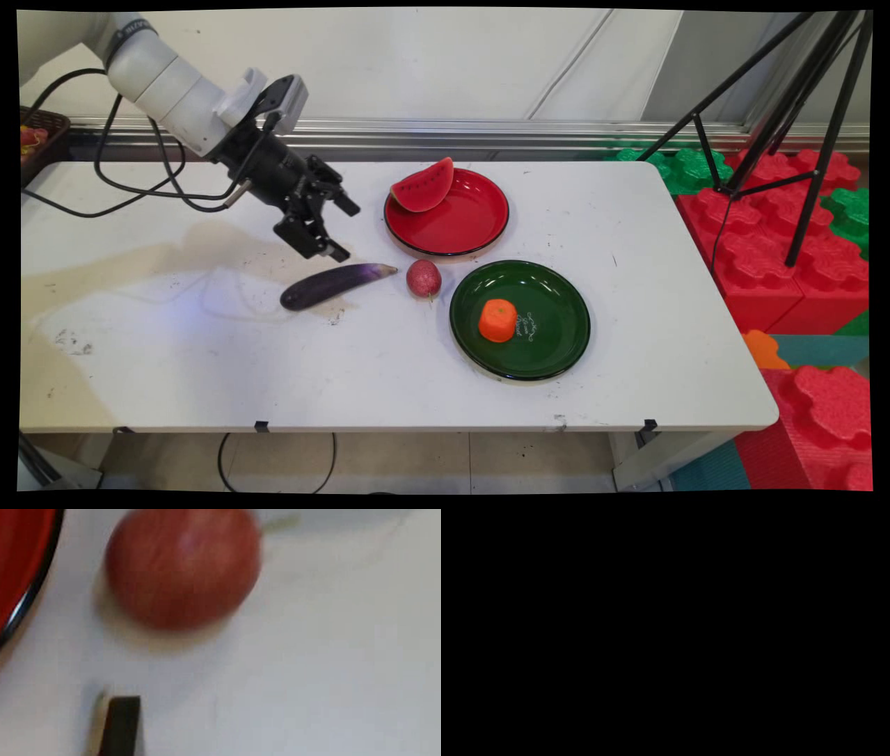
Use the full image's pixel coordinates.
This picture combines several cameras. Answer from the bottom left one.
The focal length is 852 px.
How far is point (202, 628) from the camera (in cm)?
38.0
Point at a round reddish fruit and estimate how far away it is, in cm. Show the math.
Pixel: (183, 557)
Edge pixels: (105, 559), (262, 559)
Size in pixels = 262 − 105 = 157 px
Real size ≈ 6.5 cm
Distance from the camera = focal length × real size ÷ size in pixels = 852 × 6.5 ÷ 157 = 35.3 cm
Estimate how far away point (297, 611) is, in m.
0.383
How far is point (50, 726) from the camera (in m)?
0.366
